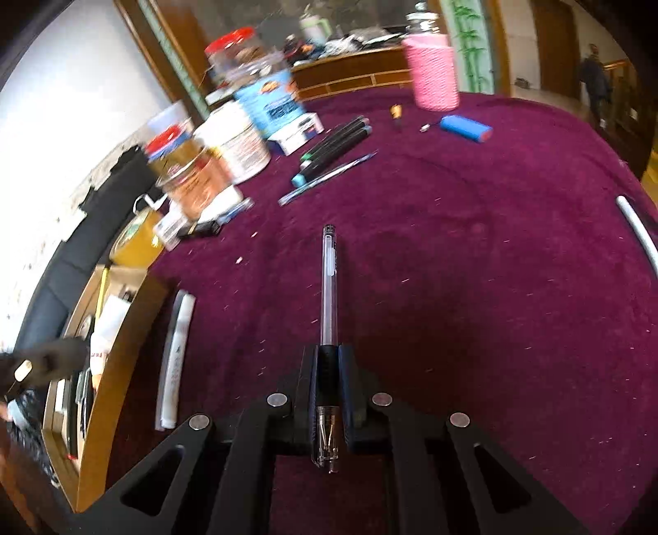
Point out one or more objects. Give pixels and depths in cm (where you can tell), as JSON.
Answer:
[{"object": "slim clear-barrelled pen", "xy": [330, 284]}, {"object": "desk", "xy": [494, 309], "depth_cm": 13.7}]

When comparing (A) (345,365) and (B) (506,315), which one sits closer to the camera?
(A) (345,365)

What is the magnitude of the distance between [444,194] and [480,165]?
76 mm

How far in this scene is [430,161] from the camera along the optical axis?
0.244 metres

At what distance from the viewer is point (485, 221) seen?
0.177 meters

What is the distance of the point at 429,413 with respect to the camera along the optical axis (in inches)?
4.63

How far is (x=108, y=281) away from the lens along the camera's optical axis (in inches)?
11.70

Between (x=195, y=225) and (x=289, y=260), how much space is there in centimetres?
16.0

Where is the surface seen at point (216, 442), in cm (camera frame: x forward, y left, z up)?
(6.0, 3.3, -4.8)

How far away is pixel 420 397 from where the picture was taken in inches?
4.92

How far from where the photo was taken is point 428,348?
0.140 meters

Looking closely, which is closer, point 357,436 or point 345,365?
point 357,436

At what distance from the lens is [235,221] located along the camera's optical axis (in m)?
0.287

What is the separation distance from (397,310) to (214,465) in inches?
5.38

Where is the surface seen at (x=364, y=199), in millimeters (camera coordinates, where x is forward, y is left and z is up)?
(235, -38, 82)

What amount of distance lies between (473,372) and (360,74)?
111.8cm

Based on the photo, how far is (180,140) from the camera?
0.240 m

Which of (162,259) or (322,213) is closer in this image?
(322,213)
